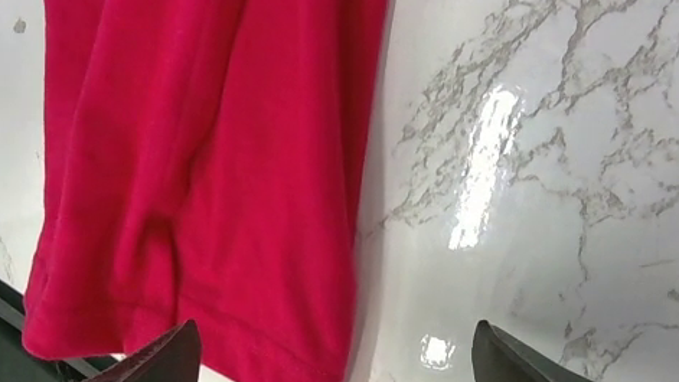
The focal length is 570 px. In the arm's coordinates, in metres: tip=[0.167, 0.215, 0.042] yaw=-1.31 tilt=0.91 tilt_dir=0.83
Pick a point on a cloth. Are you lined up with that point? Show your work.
Cloth: pixel (215, 39)
Where the gripper would land, going straight down: (395, 314)
Offset right in the image: about -0.060 m
Offset up in the image: about 0.087 m
Image right, in the arm's axes = (cos(yaw), sin(yaw)) = (cos(-1.31), sin(-1.31)) = (0.258, -0.966)
Image up, in the arm's axes = (-sin(yaw), cos(yaw)) = (0.966, 0.258)
Move = offset right * image right + offset up * image up = -0.060 * (0.258, -0.966) + 0.087 * (0.966, 0.258) = (0.069, 0.080) m
New position = tip + move = (0.167, 0.215) + (0.069, 0.080) = (0.236, 0.295) m
Distance to move = sqrt(0.069^2 + 0.080^2) = 0.106 m
Lined up (within 0.02 m)? 0.106 >= 0.02, so no
